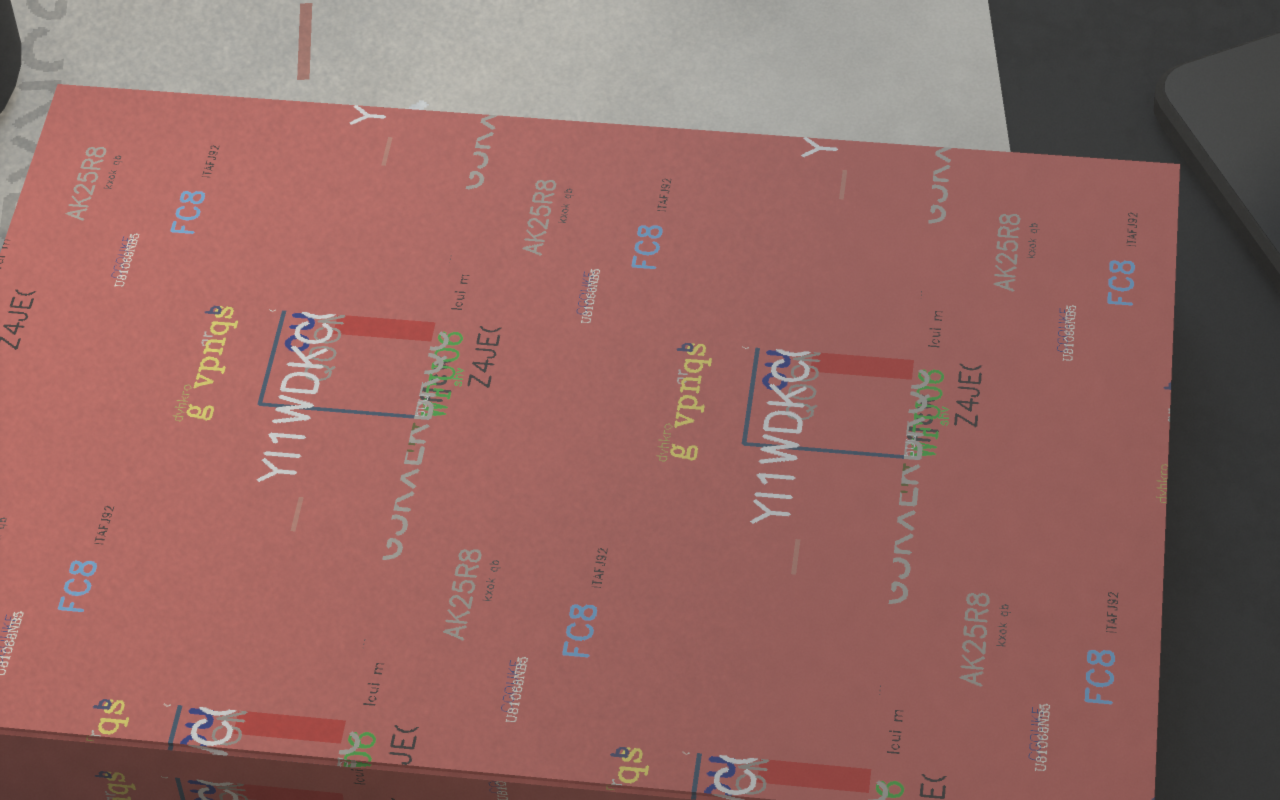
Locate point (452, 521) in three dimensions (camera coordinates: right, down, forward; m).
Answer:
(-0.037, 0.024, 0.648)

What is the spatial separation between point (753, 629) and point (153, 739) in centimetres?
11.5

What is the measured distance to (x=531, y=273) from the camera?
0.688 metres

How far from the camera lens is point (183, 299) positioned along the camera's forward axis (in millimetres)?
687

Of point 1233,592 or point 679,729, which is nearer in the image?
point 679,729

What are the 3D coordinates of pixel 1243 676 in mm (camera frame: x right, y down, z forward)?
(121, 56, 660)

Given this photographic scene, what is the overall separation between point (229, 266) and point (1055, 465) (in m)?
0.179

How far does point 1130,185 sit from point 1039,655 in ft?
0.406

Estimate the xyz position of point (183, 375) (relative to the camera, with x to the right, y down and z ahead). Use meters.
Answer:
(-0.094, -0.005, 0.674)

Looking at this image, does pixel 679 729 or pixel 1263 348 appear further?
pixel 1263 348

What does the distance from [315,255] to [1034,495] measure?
161mm

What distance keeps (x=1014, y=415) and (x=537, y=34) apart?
7.15 inches

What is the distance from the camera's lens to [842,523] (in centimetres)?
64.4

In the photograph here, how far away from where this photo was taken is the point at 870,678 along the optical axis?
2.037ft

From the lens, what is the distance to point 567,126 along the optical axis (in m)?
0.715

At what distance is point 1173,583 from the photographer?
2.215 feet

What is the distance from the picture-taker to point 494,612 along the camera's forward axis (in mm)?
634

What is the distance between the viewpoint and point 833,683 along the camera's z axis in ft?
2.036

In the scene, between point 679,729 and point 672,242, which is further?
point 672,242

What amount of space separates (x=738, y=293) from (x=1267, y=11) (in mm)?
175

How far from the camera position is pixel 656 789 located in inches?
23.91
